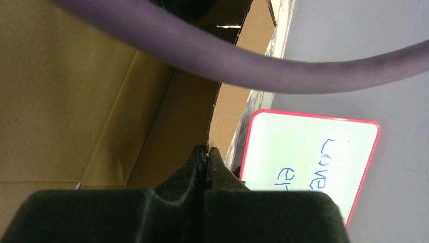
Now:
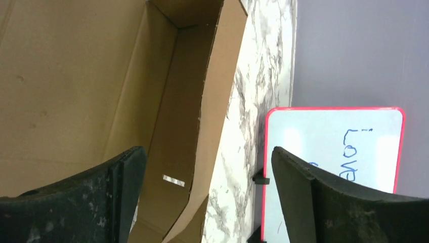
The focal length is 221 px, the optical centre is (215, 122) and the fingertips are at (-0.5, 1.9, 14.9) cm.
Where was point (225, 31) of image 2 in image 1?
[248, 42]
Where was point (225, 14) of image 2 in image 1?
[251, 21]
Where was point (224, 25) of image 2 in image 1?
[248, 34]
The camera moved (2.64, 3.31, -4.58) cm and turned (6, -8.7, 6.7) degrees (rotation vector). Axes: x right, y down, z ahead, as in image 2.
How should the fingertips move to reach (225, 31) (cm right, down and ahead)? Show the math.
In image 1: (248, 42)
Lens distortion: small
With the camera's turn undone = (248, 42) rotated by (-6, 8.7, -6.7) degrees = (273, 60)
Disparity in x = 273 - 225 = 48 px
Pixels from centre = 273 - 215 = 58 px
Depth = (focal length · move right - pixels from centre · move ahead) / disparity = (221 · 2.64 - 58 · (-4.58)) / 48 = (583.44 - (-265.64)) / 48 = 849.08 / 48 = 17.7 cm
Right of the camera = (x - centre x) · depth / focal length = (225 - 215) · 17.7 / 221 = 0.8 cm
Down from the camera = (y - centre y) · depth / focal length = (31 - 122) · 17.7 / 221 = -7.3 cm
From the fingertips = (right, down, depth) - fingertips = (0.8, -7.3, 17.7) - (-0.5, 1.9, 14.9) = (1.3, -9.2, 2.8) cm
Is that point where the fingertips would close? no
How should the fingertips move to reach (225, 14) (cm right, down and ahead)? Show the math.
In image 1: (251, 21)
Lens distortion: small
With the camera's turn undone = (251, 21) rotated by (-6, 8.7, -6.7) degrees = (273, 40)
Disparity in x = 273 - 225 = 48 px
Pixels from centre = 273 - 215 = 58 px
Depth = (focal length · move right - pixels from centre · move ahead) / disparity = (221 · 2.64 - 58 · (-4.58)) / 48 = (583.44 - (-265.64)) / 48 = 849.08 / 48 = 17.7 cm
Right of the camera ≈ 0.8 cm
Down from the camera ≈ -8.8 cm
From the fingertips = (right, down, depth) - fingertips = (0.8, -8.8, 17.7) - (-0.5, 1.9, 14.9) = (1.3, -10.7, 2.8) cm
Is that point where the fingertips would close? no
